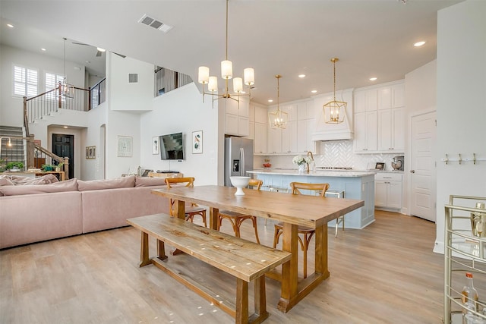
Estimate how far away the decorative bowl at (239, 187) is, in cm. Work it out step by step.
Edge pixels: (229, 178), (250, 178)
Actual span ≈ 21.0 cm
Span in the image = 250 − 229 = 21 px
Focal length ≈ 240 px
Distance = focal length × actual span / span in the image = 240 × 21.0 / 21 = 240.0 cm
